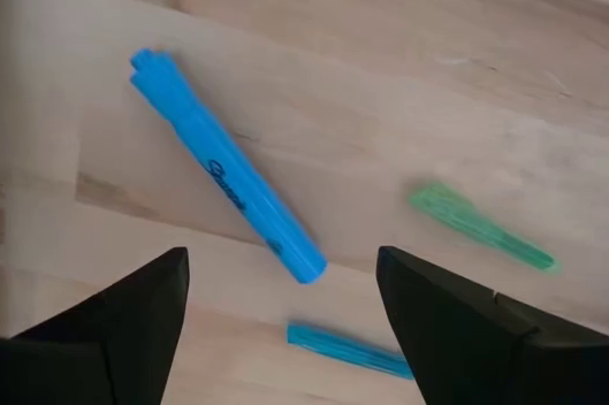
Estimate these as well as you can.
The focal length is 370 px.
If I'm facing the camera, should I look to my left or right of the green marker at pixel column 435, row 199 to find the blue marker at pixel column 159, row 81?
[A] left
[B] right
[B]
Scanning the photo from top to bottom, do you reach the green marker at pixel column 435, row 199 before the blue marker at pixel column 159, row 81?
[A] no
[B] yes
[A]
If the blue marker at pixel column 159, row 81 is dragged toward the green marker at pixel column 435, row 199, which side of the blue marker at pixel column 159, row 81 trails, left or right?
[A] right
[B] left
[B]
